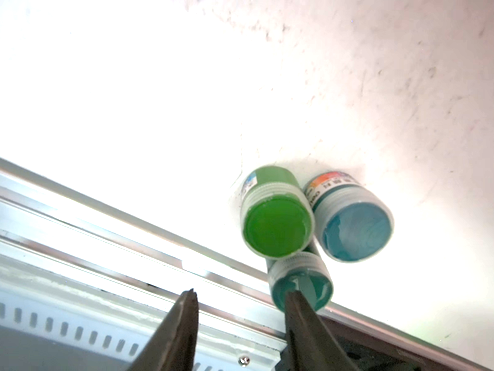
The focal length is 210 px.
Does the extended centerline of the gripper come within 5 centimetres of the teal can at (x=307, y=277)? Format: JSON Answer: {"value": true}
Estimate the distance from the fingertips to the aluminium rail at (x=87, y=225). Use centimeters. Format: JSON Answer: {"value_cm": 10.9}
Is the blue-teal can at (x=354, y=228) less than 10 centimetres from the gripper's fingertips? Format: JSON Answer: {"value": true}
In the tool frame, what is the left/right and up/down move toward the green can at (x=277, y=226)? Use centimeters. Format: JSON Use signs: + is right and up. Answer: {"right_cm": 1.3, "up_cm": 3.1}
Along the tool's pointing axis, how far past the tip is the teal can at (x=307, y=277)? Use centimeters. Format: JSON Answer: {"value_cm": 1.1}
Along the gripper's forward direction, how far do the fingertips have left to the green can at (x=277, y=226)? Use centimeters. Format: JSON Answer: {"value_cm": 1.2}
